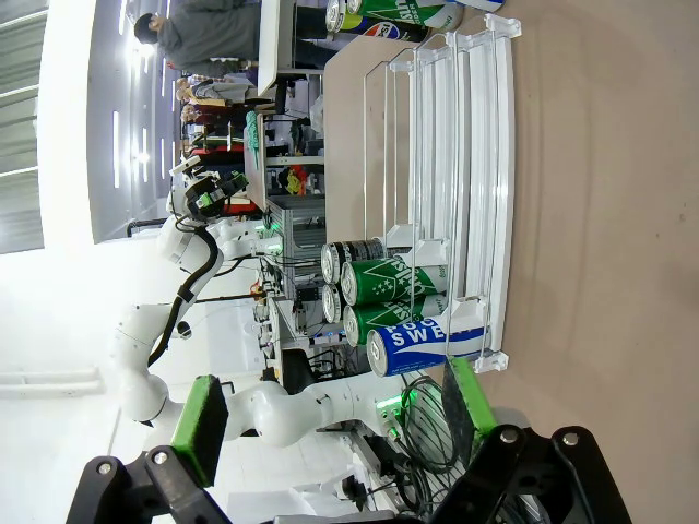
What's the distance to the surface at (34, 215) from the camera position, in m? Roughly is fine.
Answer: ~3.20 m.
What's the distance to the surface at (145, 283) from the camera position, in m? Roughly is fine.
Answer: ~3.89 m.
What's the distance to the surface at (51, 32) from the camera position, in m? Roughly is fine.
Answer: ~2.65 m.
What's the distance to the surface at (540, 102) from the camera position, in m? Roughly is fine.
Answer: ~0.32 m.
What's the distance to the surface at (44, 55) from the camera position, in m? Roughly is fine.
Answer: ~2.70 m.
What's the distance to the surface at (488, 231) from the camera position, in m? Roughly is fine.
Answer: ~0.42 m.
